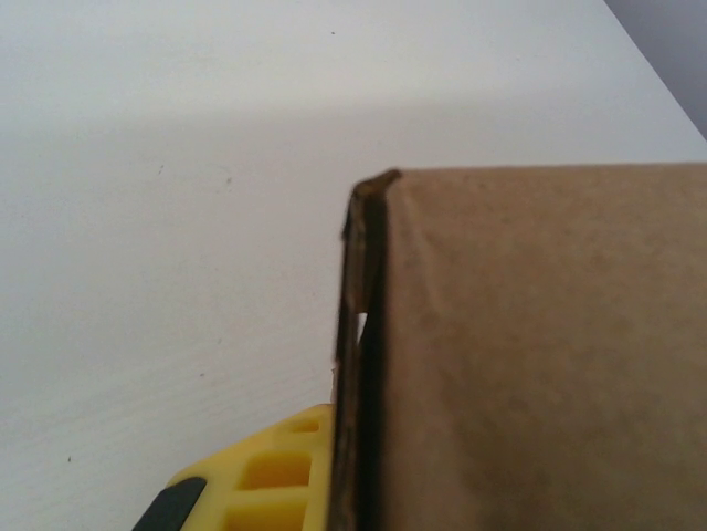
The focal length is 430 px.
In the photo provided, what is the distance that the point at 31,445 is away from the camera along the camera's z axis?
182 mm

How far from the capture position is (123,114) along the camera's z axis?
0.255m

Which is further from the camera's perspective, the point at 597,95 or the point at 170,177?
the point at 597,95

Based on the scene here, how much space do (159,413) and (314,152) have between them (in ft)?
0.596

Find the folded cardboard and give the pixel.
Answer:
(531, 355)

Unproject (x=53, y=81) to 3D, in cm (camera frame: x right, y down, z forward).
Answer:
(-17.2, -10.7, 24.9)

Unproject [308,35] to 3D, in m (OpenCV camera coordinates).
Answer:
(-0.031, -0.177, 0.333)

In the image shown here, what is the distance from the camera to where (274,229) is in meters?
0.258

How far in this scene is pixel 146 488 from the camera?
18.9 centimetres

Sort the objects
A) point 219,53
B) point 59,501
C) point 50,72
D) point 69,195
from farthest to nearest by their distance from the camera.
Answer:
point 219,53, point 50,72, point 69,195, point 59,501

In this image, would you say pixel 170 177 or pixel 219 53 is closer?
pixel 170 177

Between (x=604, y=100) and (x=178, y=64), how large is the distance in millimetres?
405

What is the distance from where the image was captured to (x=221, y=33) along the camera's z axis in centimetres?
30.5

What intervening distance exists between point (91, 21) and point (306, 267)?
8.31 inches

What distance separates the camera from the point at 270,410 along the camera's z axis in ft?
0.714

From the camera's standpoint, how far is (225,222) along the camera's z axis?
0.250 m

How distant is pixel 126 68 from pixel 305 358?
212 millimetres

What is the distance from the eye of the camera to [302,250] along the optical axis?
259mm
